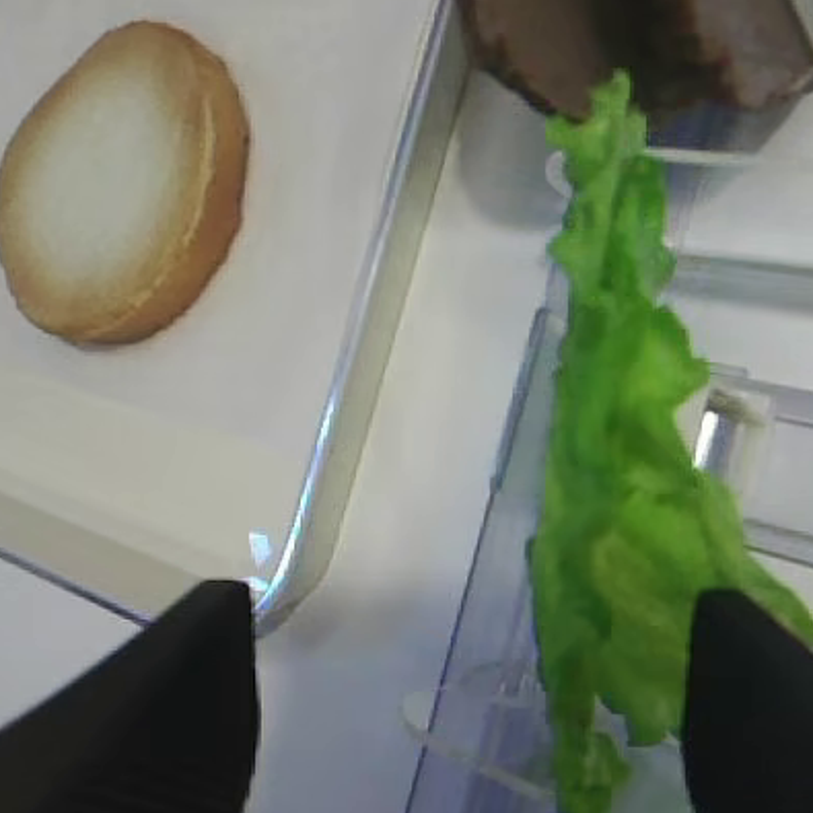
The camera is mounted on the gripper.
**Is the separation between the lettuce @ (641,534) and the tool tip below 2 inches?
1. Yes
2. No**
1

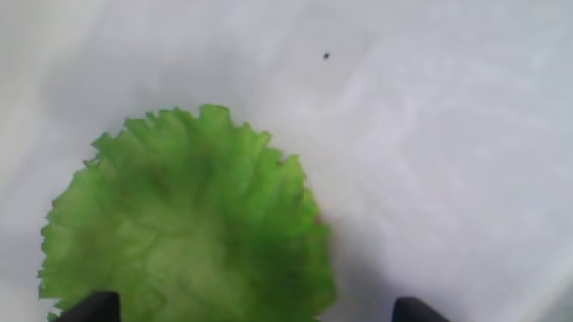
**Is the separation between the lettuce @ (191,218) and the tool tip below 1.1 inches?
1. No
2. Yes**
1

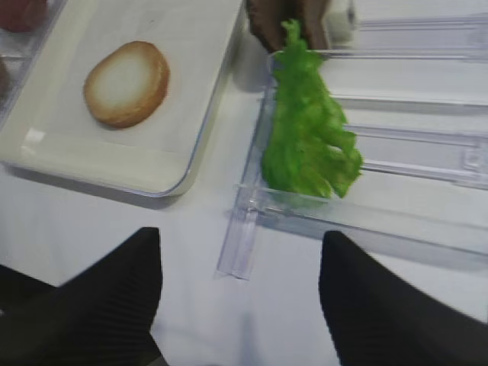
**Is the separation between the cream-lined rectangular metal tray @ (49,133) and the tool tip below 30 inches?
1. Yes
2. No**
1

